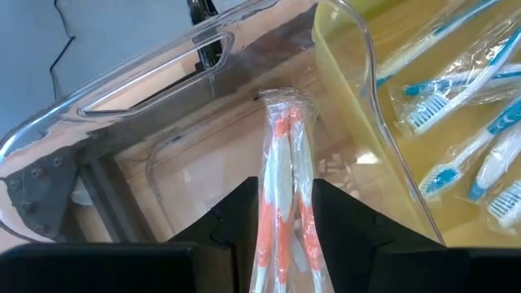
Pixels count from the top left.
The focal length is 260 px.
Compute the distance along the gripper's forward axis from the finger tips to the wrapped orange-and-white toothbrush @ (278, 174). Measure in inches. 2.5
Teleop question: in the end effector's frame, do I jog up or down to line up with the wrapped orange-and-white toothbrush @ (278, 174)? down
